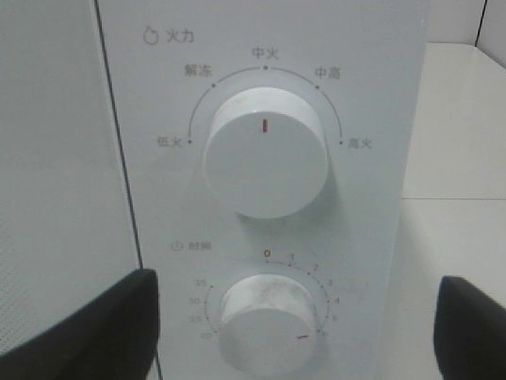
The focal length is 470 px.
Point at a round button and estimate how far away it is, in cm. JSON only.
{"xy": [265, 155], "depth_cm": 13.3}
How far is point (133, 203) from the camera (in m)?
0.155
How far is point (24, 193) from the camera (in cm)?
15.1
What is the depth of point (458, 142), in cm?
56.4
